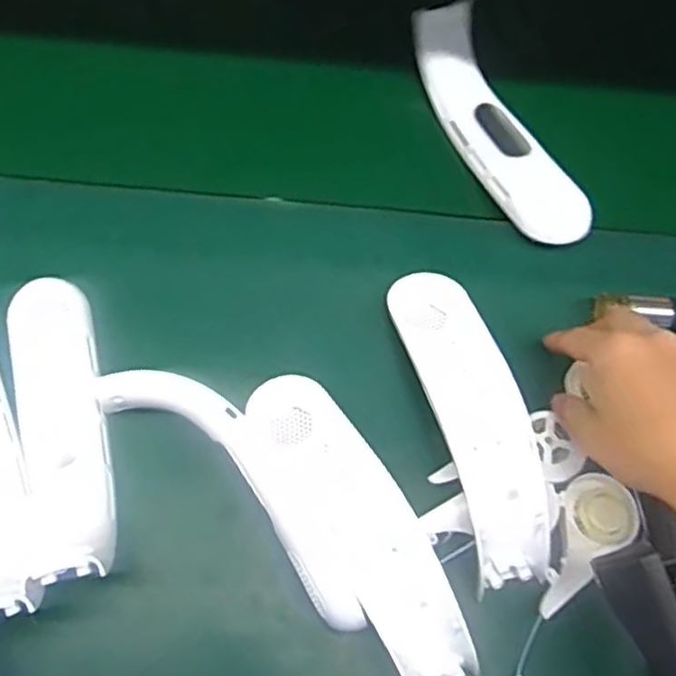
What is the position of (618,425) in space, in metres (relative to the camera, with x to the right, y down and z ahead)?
(0.139, 0.043, 0.363)

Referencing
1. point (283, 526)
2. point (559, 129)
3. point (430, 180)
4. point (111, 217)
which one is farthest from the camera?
point (430, 180)

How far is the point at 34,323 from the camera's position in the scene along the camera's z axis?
17.22 inches

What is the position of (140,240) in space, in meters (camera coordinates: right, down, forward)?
(-0.137, -0.068, 0.482)

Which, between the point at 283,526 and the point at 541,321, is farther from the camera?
the point at 541,321

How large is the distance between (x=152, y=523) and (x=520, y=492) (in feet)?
0.717

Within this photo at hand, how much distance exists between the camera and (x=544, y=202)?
497 mm

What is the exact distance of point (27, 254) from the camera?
470mm

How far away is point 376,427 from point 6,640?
0.819 feet

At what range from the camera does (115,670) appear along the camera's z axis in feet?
1.317

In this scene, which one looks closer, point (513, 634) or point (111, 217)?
point (513, 634)

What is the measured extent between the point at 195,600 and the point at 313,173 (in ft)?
1.379

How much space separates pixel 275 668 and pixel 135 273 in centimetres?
26.6

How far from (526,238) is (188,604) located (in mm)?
328

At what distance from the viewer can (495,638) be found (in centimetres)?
41.3

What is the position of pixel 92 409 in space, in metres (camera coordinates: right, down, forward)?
(-0.151, 0.044, 0.429)

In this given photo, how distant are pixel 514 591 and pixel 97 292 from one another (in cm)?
32.3

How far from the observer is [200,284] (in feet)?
1.576

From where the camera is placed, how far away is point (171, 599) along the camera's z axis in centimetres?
40.9

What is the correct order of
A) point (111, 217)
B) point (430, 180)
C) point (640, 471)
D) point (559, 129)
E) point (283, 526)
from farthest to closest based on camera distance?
point (430, 180) → point (559, 129) → point (111, 217) → point (283, 526) → point (640, 471)

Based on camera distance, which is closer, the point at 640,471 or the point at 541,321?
the point at 640,471

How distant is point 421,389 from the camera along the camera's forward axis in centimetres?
45.6

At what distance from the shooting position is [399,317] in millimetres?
467
